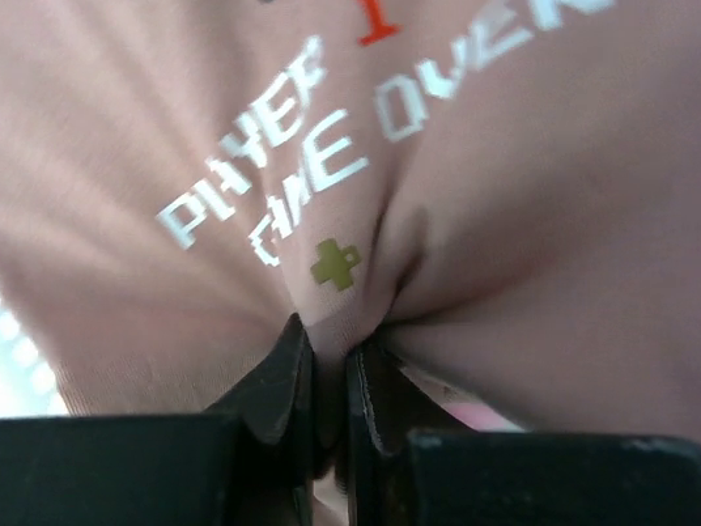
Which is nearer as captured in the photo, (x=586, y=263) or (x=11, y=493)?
(x=11, y=493)

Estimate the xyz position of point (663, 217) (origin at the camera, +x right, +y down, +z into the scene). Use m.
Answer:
(0.070, -0.010, 0.116)

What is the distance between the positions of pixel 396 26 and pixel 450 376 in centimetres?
8.2

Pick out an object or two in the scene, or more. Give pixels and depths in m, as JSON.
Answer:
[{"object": "salmon-brown t-shirt", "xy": [496, 230], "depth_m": 0.115}]

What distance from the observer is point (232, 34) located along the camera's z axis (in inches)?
5.26

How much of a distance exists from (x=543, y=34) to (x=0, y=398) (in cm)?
18.3

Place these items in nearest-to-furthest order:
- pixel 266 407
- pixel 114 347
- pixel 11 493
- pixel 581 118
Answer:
pixel 11 493 < pixel 266 407 < pixel 581 118 < pixel 114 347

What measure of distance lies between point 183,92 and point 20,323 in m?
0.084

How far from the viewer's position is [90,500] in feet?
0.099

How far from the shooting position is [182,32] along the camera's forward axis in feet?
0.443

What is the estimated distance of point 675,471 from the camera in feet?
0.106

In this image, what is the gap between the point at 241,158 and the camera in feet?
0.439

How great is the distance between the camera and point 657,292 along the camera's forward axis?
116 mm

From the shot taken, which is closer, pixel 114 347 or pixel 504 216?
pixel 504 216

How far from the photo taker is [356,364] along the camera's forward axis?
106mm

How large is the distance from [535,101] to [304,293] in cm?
6.7

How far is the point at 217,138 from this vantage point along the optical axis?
0.134 meters

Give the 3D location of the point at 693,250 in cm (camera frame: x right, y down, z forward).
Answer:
(7.6, -0.3, 11.5)
